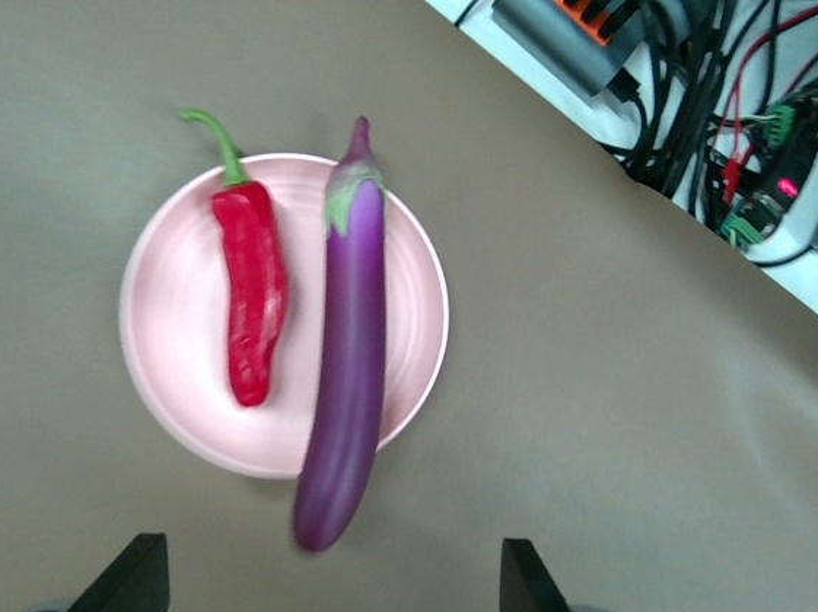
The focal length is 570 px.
> Left or right of the gripper: the pink plate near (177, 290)?
Relative to the gripper, the pink plate is on the left.
> Is the long purple eggplant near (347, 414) less than 32 centimeters away from the gripper tips or not?
Yes
> Robot, how far forward along the gripper's axis is the red chili pepper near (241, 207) from your fingertips?
The along-axis distance from the fingertips to the red chili pepper works out to 16.9 centimeters.
